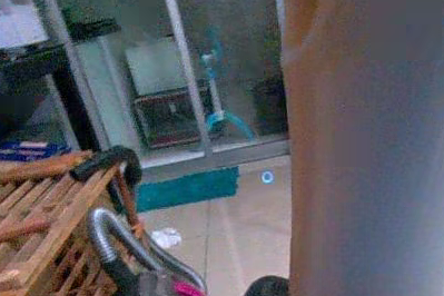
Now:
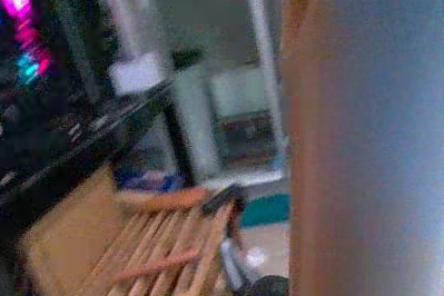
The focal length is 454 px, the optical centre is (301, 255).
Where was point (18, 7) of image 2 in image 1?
out of view
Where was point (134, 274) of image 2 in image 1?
out of view
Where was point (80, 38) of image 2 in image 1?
out of view
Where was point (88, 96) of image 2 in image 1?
out of view
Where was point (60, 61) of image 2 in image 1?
out of view
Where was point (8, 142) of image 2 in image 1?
out of view
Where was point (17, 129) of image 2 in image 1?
out of view
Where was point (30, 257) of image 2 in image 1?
out of view
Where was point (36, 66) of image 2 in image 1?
out of view
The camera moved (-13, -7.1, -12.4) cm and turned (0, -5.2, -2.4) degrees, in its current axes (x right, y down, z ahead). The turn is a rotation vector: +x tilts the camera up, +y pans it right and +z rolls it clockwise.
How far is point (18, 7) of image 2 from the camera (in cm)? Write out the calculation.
Same point in image 1: out of view, so can't triangulate
Estimated depth ≈ 97.9 cm
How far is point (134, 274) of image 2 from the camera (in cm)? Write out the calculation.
Same point in image 1: out of view, so can't triangulate
Estimated depth ≈ 84.0 cm
